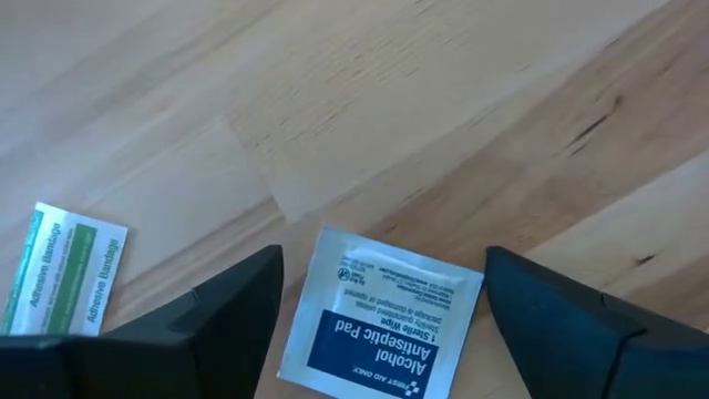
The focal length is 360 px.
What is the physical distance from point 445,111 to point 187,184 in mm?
76

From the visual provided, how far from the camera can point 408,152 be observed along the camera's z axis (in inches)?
3.78

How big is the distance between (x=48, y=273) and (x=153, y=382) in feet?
0.316

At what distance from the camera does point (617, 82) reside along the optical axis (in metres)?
0.088

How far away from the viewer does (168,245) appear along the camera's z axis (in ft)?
0.349

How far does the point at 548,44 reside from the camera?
0.091 metres

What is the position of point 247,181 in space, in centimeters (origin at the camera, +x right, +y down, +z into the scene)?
(-3.1, -0.6, 10.3)

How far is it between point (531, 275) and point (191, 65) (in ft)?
0.355

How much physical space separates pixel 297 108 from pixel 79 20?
7.6 cm

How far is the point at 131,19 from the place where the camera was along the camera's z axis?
10.7cm

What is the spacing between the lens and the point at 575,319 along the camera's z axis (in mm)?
69

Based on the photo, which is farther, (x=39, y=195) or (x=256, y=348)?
(x=39, y=195)

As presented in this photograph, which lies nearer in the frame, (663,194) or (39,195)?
(663,194)

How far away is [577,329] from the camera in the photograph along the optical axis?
6.8cm

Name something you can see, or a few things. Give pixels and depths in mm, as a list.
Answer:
- wipe packet [377, 316]: 96 mm

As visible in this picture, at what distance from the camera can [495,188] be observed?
0.305 feet

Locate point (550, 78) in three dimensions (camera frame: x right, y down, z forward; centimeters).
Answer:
(4.9, -3.2, 9.1)
